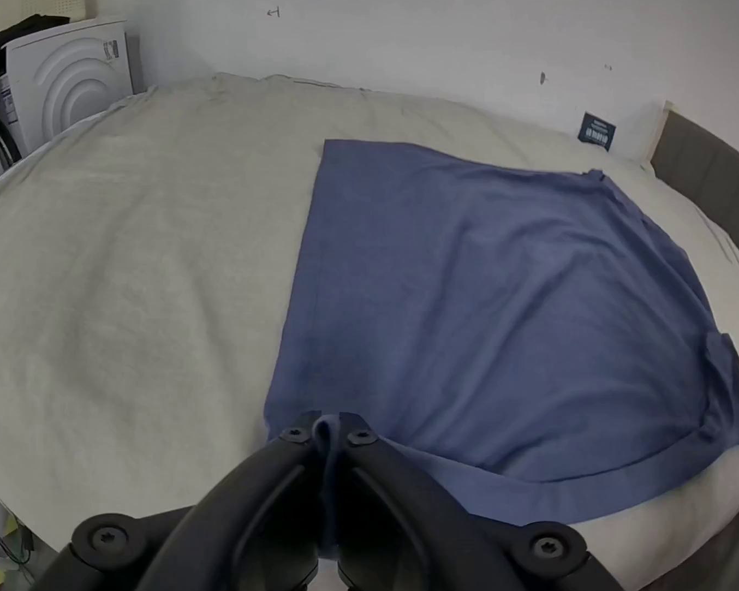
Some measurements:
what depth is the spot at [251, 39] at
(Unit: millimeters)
817 mm
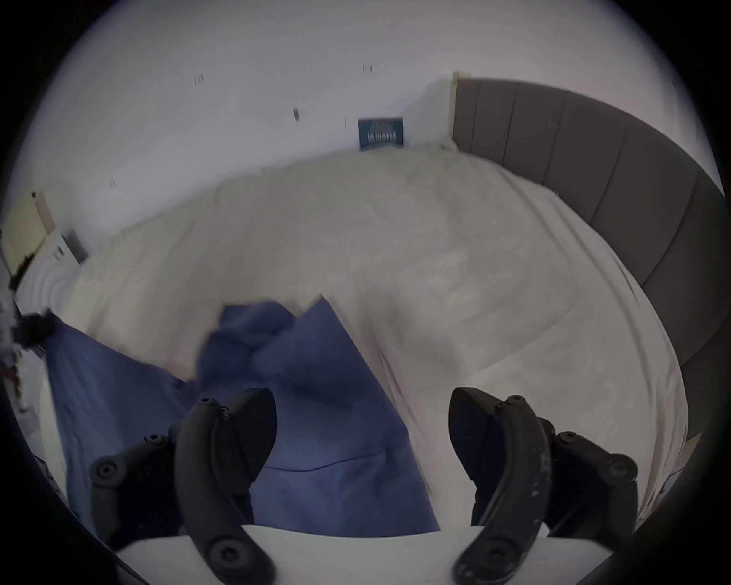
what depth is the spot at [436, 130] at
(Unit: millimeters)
709 mm
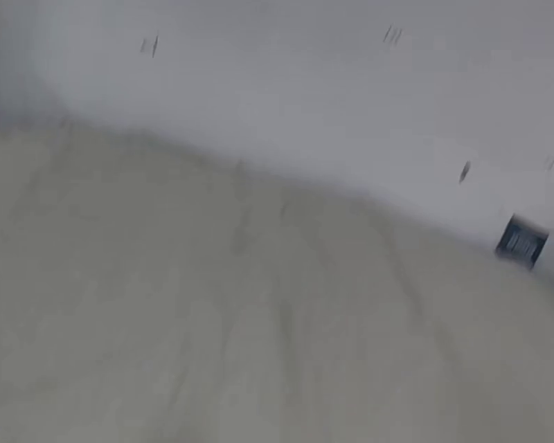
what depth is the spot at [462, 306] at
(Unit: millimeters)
698 mm
